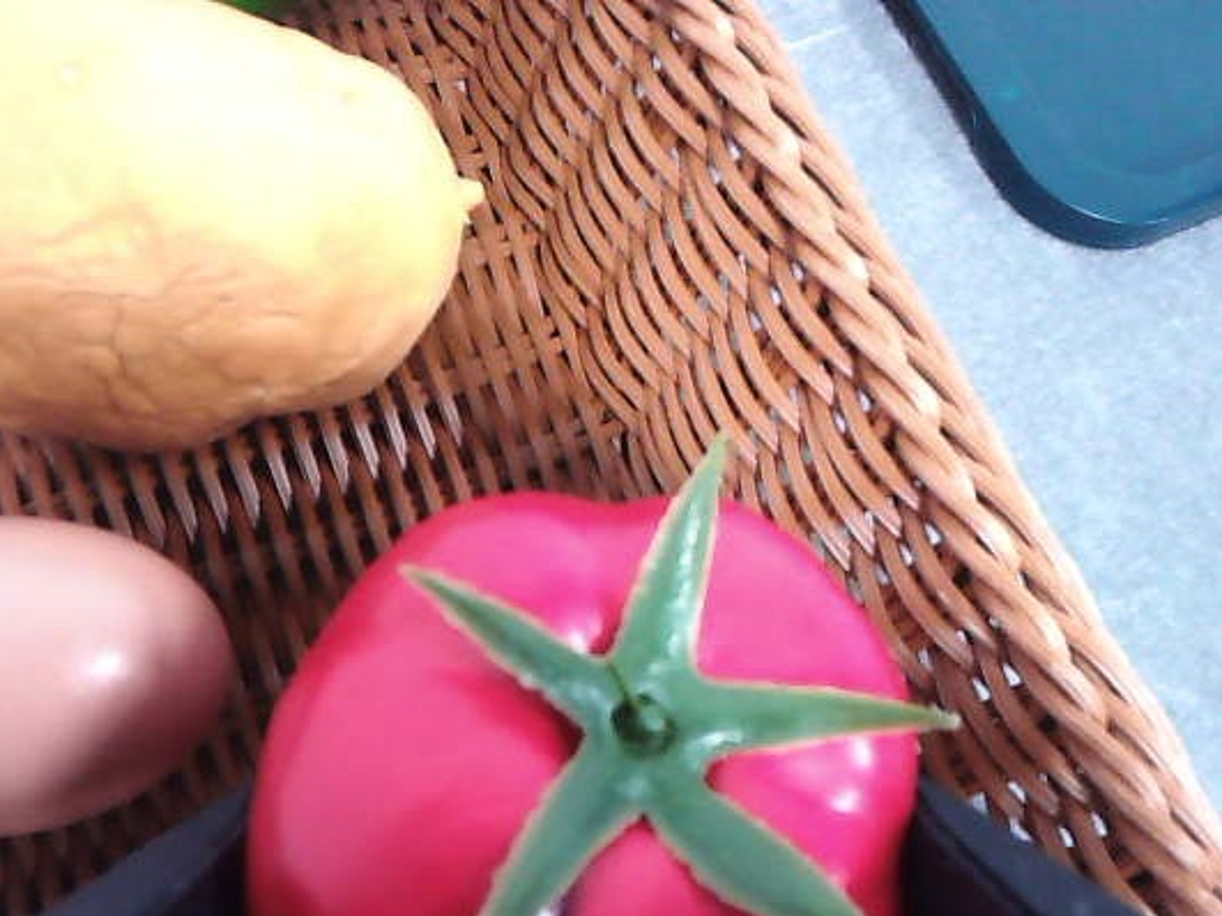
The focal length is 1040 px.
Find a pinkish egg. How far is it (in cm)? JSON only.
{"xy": [19, 668], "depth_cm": 13.7}
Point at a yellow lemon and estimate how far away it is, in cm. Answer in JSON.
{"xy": [134, 208], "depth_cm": 13.5}
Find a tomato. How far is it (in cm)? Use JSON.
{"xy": [592, 806], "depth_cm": 9.2}
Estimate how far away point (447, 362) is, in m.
0.194
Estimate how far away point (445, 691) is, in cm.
9.9
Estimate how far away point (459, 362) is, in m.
0.192
